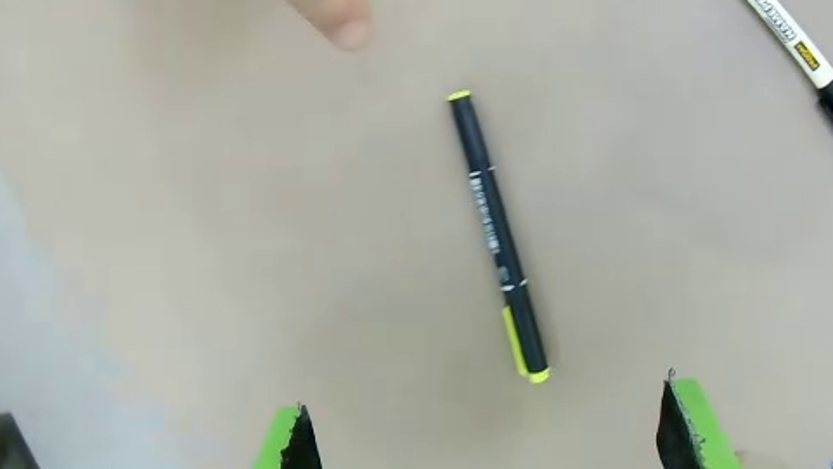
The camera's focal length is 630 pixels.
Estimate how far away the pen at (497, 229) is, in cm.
27.8
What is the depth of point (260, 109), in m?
0.28
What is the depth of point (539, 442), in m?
0.29
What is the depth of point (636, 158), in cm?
26.0
